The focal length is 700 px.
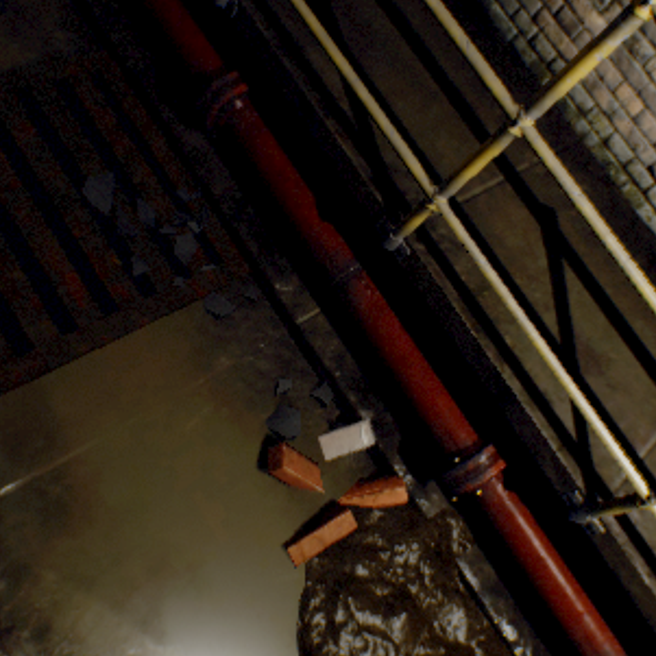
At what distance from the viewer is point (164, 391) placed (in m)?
3.08

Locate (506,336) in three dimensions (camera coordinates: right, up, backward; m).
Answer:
(0.70, -0.02, -2.73)

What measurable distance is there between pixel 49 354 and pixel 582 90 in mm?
2752

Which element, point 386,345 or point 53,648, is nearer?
point 53,648

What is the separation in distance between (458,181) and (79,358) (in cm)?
173

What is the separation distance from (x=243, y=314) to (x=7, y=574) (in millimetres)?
1446

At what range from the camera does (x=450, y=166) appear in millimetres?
2958

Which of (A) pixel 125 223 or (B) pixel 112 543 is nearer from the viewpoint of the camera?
(B) pixel 112 543

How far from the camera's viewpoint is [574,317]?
295 cm

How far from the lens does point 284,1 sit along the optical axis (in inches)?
114

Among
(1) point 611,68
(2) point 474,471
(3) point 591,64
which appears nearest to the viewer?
(3) point 591,64

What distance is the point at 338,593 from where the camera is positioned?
303cm

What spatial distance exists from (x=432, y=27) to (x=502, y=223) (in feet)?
3.56

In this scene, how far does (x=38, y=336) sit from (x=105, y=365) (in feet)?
0.97

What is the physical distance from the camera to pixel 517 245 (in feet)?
9.71

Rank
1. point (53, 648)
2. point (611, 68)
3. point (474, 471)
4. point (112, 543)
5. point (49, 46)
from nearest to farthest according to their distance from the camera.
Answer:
point (53, 648) → point (112, 543) → point (474, 471) → point (611, 68) → point (49, 46)

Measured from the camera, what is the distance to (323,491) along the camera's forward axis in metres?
3.24

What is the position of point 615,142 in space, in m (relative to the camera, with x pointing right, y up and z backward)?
(1.41, 0.92, -3.35)

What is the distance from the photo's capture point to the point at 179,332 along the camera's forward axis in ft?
10.5

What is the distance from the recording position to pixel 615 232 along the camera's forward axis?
331 cm

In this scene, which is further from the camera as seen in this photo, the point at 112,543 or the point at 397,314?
the point at 397,314

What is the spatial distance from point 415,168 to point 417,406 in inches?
43.7

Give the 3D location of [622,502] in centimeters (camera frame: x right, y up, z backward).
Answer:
(102, -59, -246)
